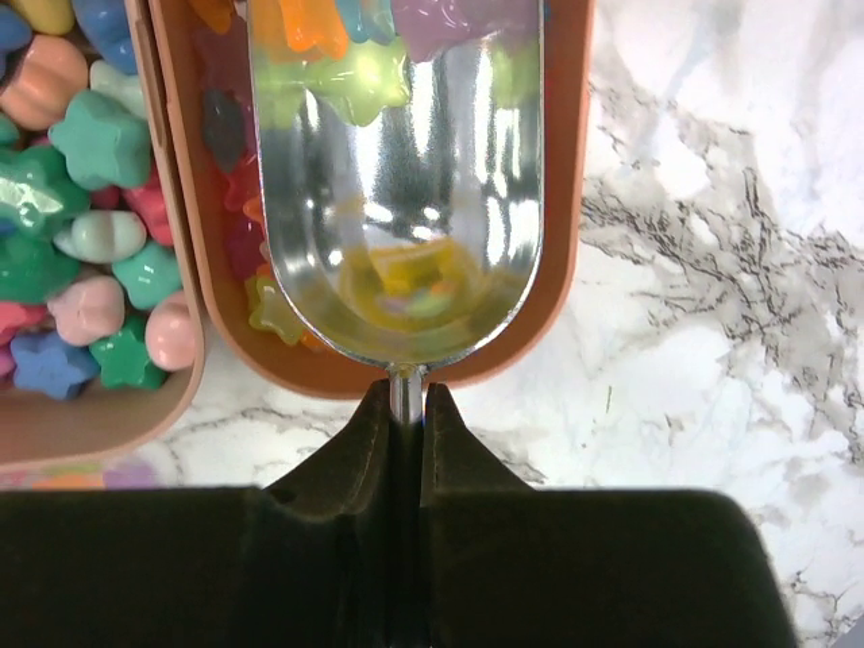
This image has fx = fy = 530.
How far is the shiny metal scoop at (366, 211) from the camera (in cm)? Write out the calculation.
Physical size ≈ 5.9 cm
Opposite edges: (265, 211), (542, 211)
Size in the image = 542 - 265 = 277 px
Distance from the camera = focal length * physical size / size in the image = 530 * 5.9 / 277 = 11.3 cm
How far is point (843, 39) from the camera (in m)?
0.19
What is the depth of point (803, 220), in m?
0.22
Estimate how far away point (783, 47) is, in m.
0.19
